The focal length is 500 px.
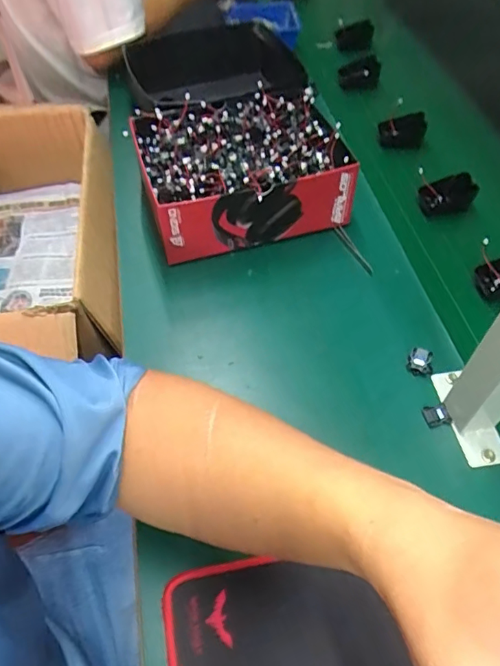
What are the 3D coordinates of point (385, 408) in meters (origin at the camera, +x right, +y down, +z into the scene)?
(0.133, 0.075, 0.496)

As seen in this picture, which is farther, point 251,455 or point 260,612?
point 260,612

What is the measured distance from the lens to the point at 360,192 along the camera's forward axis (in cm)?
69.2

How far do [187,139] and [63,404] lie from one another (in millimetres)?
404

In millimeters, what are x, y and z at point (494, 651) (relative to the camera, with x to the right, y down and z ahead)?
(82, 107, 170)

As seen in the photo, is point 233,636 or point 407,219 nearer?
point 233,636

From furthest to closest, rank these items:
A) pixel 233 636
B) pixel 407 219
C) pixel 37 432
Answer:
pixel 407 219
pixel 233 636
pixel 37 432

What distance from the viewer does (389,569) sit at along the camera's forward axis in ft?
0.692

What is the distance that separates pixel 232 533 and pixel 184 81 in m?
0.810

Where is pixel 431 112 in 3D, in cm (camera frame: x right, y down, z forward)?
(25.3, -30.8, 70.3)

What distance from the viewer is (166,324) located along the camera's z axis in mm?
586

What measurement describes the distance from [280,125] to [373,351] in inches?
12.62

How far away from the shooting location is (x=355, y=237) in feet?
2.077

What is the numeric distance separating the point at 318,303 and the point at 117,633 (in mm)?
411

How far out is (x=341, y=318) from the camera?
571 mm

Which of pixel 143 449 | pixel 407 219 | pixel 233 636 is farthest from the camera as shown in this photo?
pixel 407 219

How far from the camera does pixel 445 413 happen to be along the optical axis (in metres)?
0.487

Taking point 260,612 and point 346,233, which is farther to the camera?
point 346,233

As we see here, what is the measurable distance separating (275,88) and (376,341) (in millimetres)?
371

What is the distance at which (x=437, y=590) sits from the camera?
191 mm

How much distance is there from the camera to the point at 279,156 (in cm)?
60.9

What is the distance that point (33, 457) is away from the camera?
0.273 meters

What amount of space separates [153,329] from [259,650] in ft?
1.120
